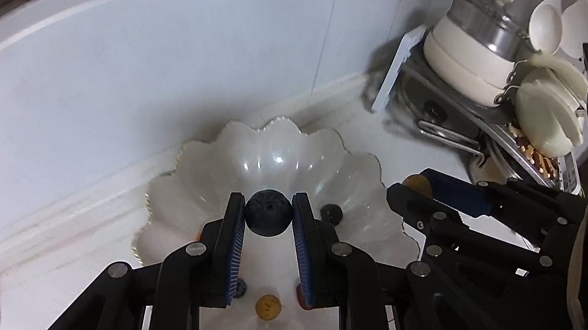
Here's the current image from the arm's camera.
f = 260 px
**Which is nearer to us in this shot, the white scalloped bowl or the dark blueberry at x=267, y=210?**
That would be the dark blueberry.

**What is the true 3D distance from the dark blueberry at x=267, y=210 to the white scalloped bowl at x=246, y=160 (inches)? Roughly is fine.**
They're about 8 inches apart.

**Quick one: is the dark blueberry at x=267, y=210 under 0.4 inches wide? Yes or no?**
No.

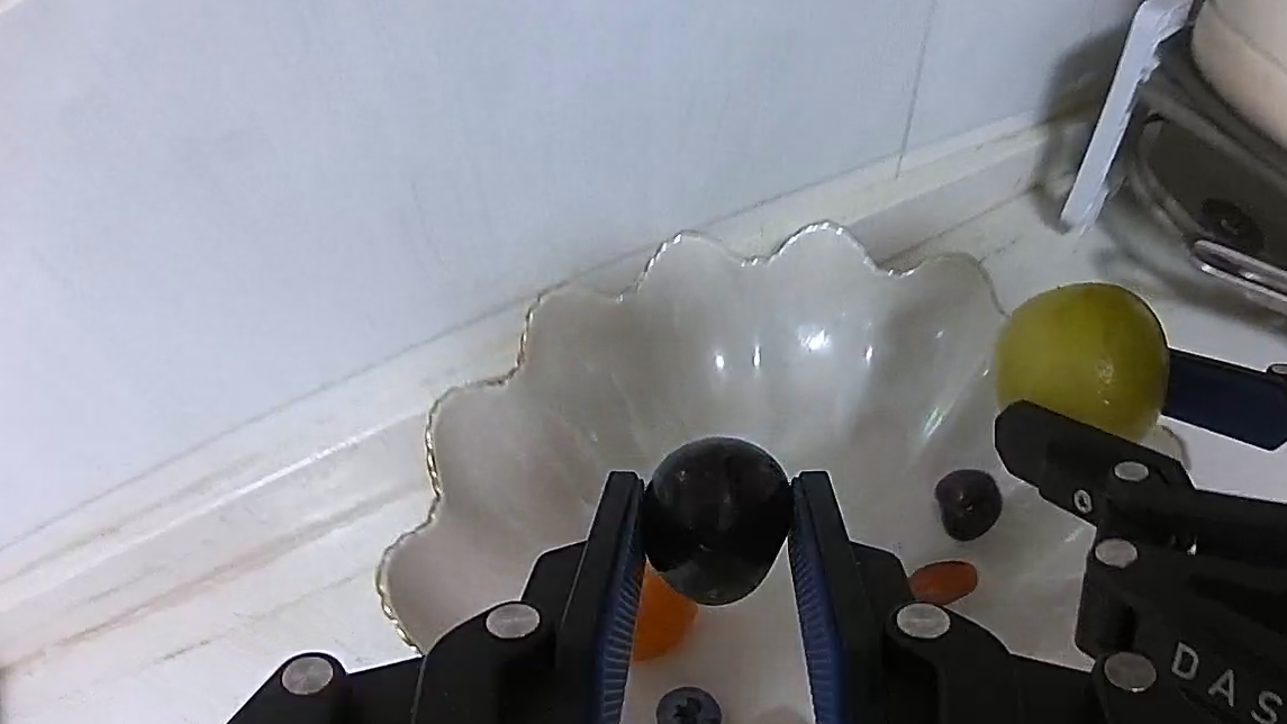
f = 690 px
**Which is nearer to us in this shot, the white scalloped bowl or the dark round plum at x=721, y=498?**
That would be the dark round plum.

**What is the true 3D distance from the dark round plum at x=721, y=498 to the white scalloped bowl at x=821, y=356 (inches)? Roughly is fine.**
They're about 8 inches apart.

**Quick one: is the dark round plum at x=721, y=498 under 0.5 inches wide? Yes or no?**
No.

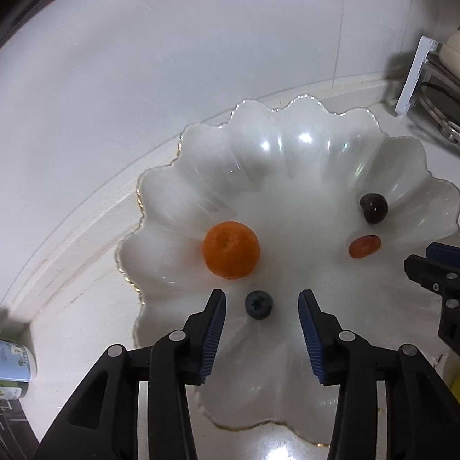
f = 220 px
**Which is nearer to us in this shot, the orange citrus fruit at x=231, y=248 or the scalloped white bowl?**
That would be the orange citrus fruit.

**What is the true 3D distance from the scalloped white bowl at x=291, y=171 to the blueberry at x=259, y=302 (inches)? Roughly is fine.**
They're about 5 inches apart.

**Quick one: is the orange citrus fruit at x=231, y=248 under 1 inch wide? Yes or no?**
No.

